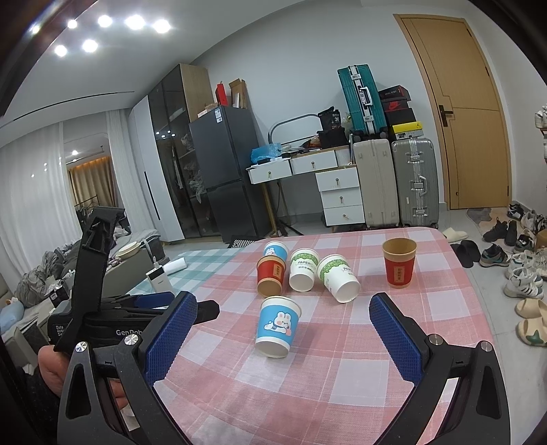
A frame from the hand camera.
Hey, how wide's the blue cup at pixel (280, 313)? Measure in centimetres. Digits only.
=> 6.0
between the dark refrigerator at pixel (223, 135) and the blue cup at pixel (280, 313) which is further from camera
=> dark refrigerator
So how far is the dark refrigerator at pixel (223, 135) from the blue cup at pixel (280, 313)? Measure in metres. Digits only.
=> 2.004
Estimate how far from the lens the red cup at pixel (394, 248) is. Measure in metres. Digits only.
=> 0.392
